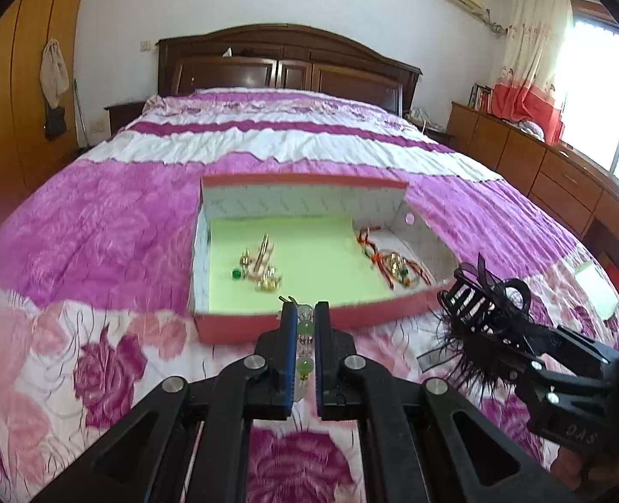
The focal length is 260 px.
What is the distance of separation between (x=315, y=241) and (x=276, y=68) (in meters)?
1.744

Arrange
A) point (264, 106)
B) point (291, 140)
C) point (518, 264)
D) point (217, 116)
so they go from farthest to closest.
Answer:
point (264, 106)
point (217, 116)
point (291, 140)
point (518, 264)

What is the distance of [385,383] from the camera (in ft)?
0.223

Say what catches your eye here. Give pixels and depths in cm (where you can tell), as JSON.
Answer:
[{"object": "red cord bracelet", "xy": [395, 267]}, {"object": "low dresser", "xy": [543, 174]}, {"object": "white paper", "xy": [595, 291]}, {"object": "red box", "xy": [232, 328], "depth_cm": 19.4}, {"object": "dark headboard", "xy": [290, 67], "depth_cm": 152.8}, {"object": "hair clip", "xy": [480, 312], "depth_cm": 12.9}]

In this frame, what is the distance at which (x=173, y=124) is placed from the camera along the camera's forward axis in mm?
797

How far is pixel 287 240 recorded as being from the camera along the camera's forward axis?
0.333m

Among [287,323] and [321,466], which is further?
[321,466]

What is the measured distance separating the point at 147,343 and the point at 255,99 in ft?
4.733

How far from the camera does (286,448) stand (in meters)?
0.147

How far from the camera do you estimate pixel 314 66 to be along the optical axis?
154.7 cm

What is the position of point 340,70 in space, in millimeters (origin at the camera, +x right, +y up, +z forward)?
(233, 1323, 1586)

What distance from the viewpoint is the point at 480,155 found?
1.706 metres

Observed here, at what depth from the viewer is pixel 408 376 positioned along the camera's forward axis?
20.6 centimetres

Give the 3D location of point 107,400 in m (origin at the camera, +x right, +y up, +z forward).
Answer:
(-0.155, -0.117, 0.133)

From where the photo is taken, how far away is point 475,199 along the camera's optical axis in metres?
0.580

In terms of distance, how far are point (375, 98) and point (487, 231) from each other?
1.709 m

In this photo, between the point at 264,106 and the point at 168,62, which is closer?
the point at 264,106

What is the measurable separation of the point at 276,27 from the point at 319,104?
849mm
